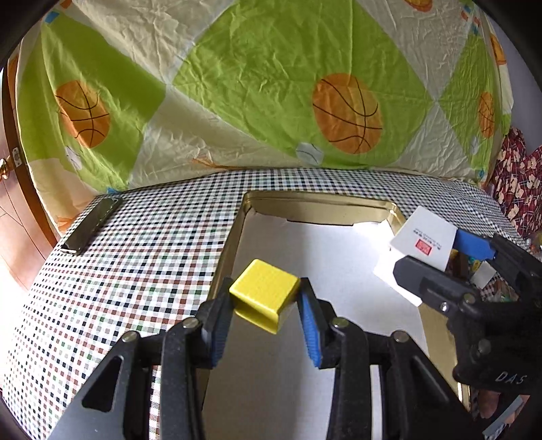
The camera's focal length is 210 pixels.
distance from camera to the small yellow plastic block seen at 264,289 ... 10 centimetres
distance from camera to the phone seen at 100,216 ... 30 centimetres
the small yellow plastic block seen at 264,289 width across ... 3 centimetres
